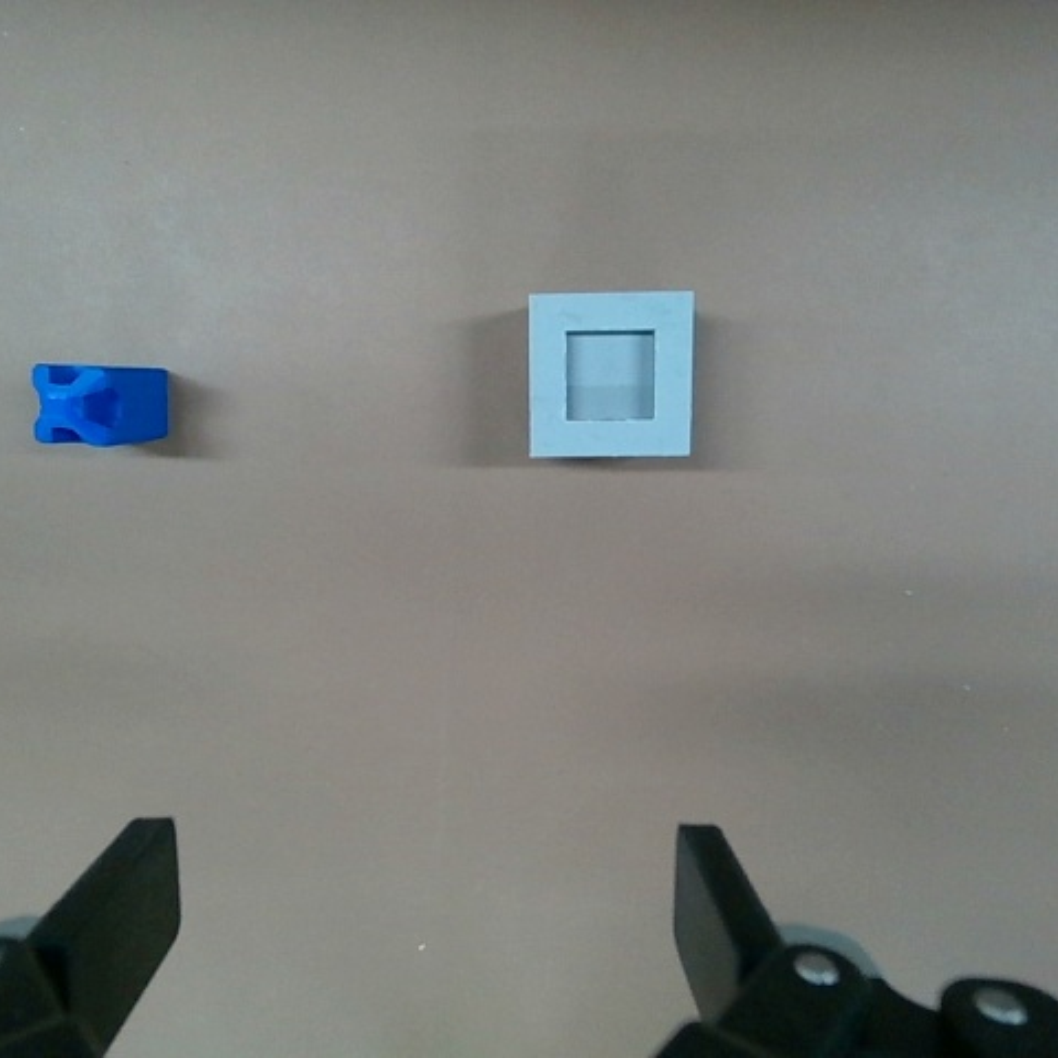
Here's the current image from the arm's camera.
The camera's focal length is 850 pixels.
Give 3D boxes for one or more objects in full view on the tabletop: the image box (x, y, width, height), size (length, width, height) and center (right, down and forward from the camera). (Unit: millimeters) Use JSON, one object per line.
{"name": "blue plastic block", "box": [33, 364, 137, 83], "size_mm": [53, 46, 89], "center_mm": [-261, -78, 516]}

